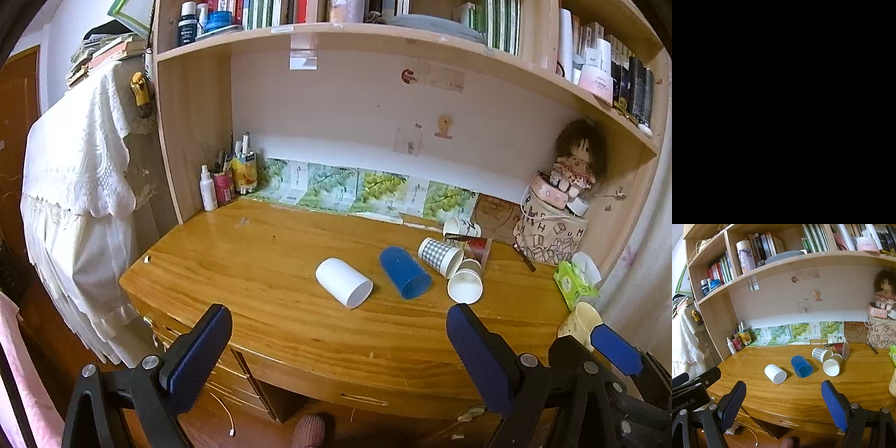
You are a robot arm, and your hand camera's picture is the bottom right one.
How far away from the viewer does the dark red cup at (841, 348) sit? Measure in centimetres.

46.8 centimetres

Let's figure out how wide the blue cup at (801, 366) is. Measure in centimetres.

6.9 centimetres

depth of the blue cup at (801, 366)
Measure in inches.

17.9 inches

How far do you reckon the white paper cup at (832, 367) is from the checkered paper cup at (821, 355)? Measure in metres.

0.073 metres

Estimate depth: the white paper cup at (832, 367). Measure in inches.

16.9 inches

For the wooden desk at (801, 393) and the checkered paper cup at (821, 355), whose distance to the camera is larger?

The checkered paper cup

